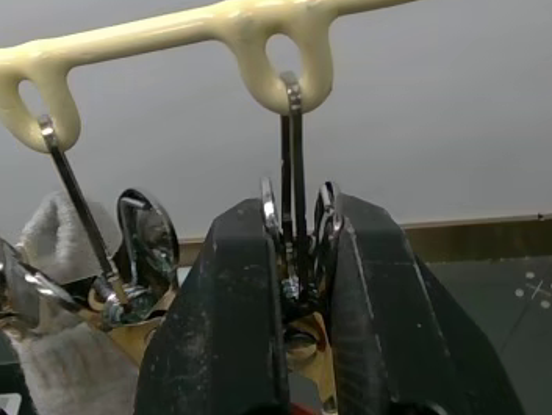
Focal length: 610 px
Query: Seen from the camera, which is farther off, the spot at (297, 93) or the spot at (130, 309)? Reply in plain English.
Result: The spot at (130, 309) is farther.
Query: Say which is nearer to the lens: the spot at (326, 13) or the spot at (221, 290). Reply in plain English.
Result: Should be the spot at (221, 290).
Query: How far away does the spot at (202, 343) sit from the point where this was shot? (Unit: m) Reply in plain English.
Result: It's roughly 0.066 m from the lens.
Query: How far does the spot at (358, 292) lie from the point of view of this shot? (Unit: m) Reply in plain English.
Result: About 0.077 m.
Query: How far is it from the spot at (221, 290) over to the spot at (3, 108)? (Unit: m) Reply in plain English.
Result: I get 0.066 m.
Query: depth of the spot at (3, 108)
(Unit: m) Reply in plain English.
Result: Roughly 0.111 m from the viewpoint.
